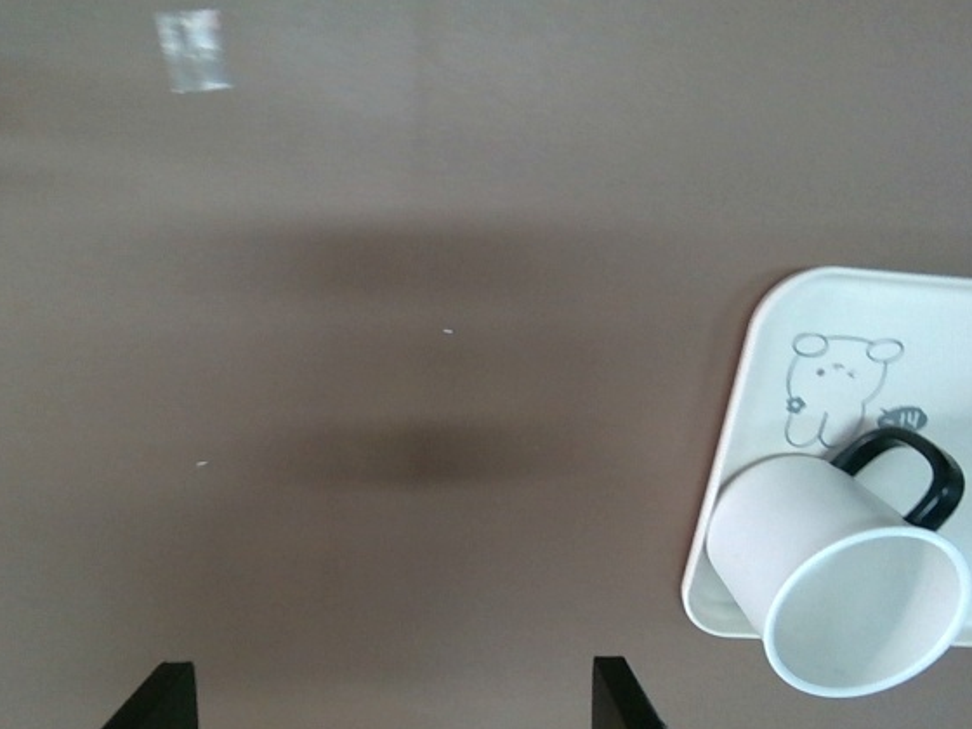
Sweeping sideways from the photo's centre, which direction gets you to the edge without ever passing the cup, right or left?
Left
If the left and right halves of the photo were swapped, would the part of the tray @ 854,351 end up in the right half?
No
